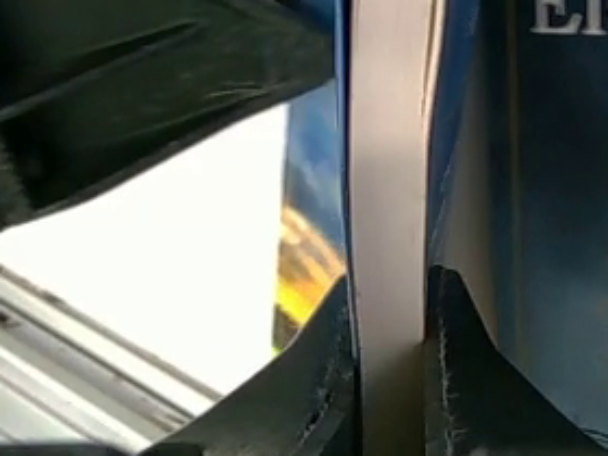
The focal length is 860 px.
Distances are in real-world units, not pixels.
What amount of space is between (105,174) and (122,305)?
0.144 metres

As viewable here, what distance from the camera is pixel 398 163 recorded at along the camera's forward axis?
9.8cm

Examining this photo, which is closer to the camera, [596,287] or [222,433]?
[222,433]

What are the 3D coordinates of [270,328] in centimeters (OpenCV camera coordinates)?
(-1.0, 3.2, 27.9)

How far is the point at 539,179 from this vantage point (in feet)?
0.602

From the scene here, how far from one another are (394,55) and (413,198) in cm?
1.7

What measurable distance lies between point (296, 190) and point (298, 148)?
1.3 centimetres

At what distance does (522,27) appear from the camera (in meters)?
0.174

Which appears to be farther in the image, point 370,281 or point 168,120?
point 168,120

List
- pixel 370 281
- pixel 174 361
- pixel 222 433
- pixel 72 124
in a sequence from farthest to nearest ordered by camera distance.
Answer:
pixel 174 361, pixel 72 124, pixel 370 281, pixel 222 433

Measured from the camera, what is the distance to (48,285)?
347 mm

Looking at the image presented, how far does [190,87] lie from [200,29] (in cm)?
1.3

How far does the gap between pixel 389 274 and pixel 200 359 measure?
0.694 ft

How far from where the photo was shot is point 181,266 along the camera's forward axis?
29.7 cm

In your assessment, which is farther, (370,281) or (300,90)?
(300,90)

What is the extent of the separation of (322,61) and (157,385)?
0.558ft

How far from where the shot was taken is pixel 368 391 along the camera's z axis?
98mm

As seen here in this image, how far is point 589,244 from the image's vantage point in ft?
0.591

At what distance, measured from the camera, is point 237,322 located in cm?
28.8

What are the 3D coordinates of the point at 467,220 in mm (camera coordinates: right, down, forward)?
(38, -2, 197)

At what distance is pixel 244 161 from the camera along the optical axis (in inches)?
10.33

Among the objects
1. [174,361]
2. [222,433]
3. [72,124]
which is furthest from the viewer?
[174,361]

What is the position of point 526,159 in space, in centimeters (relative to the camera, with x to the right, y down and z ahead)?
(4.9, -1.5, 18.4)
